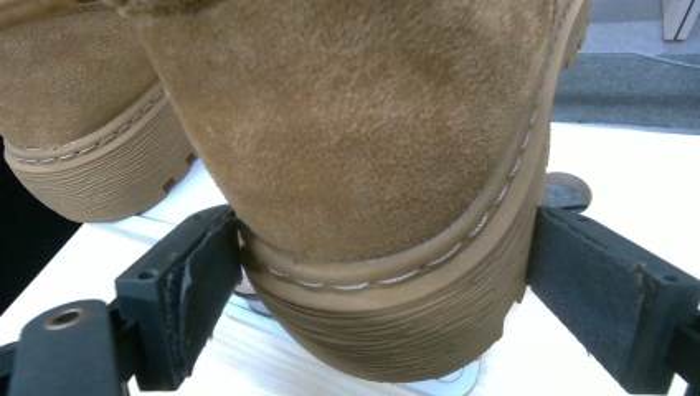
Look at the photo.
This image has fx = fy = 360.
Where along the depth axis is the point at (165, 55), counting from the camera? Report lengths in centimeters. About 6.2 cm.
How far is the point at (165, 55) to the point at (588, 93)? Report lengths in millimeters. About 1313 mm.
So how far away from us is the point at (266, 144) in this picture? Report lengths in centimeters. About 7.0 cm.
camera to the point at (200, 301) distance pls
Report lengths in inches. About 2.9 in.
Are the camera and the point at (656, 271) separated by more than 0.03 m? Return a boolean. True
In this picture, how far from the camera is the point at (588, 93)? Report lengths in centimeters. About 108.9 cm.
